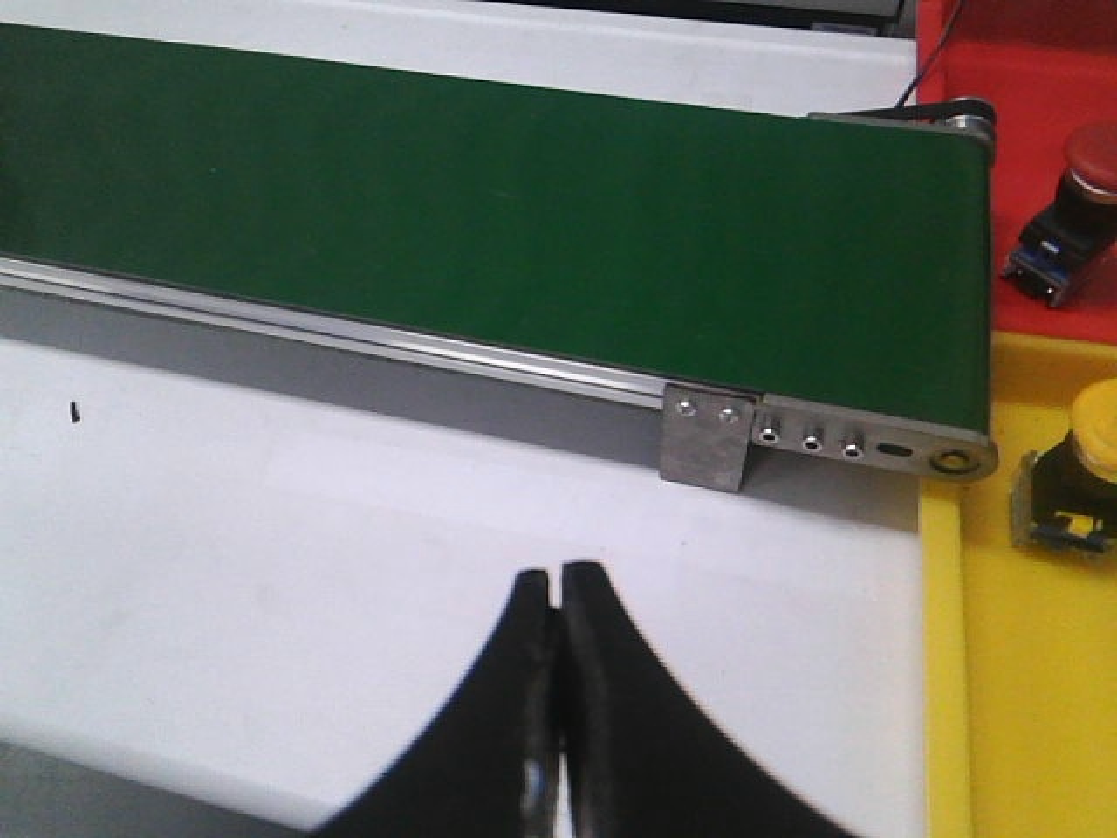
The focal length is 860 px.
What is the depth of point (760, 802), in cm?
6.3
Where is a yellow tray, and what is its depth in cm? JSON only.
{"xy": [1018, 620], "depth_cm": 31.9}
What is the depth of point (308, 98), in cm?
41.0
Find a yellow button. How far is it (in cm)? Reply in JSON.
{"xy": [1095, 405], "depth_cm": 28.2}
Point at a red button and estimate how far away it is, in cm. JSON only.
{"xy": [1091, 147], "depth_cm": 34.4}
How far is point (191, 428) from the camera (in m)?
0.399
